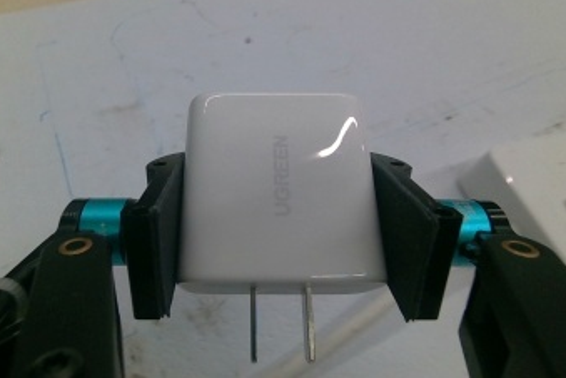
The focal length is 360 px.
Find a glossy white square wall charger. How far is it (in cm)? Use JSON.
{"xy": [279, 223], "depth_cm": 9.2}
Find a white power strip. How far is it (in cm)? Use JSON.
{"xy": [533, 174], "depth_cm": 18.1}
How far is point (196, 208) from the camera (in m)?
0.09
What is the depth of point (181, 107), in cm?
23.1
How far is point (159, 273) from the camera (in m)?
0.08
